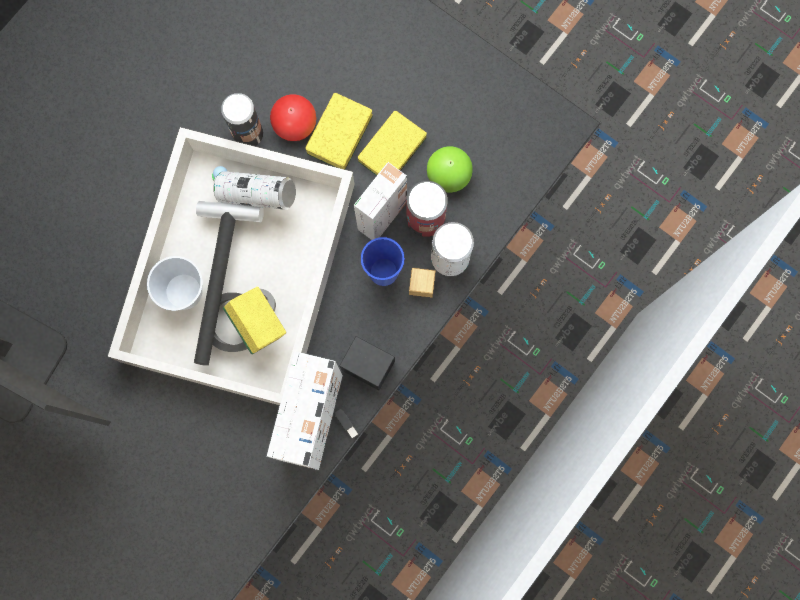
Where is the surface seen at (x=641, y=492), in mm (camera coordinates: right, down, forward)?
(598, 477, 2782)

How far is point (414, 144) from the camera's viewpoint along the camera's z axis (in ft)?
6.324

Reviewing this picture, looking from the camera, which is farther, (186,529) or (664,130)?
(664,130)

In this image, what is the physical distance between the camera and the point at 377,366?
1.818 meters

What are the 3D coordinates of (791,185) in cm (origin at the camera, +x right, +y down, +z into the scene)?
(101.7, -29.8, 291.8)

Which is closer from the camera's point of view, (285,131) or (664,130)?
(285,131)

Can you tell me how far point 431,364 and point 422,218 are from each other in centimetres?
107.5

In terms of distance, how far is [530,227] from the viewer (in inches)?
114.22

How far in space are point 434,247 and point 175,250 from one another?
0.455 m

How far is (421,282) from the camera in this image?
1870 millimetres

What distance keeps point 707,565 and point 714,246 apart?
0.802 meters

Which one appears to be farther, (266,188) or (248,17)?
(248,17)

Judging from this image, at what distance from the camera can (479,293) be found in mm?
2871

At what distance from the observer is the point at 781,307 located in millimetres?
2862

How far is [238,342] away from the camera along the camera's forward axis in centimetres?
189.1

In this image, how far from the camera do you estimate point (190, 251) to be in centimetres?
191.9

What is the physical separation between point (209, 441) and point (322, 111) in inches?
23.68
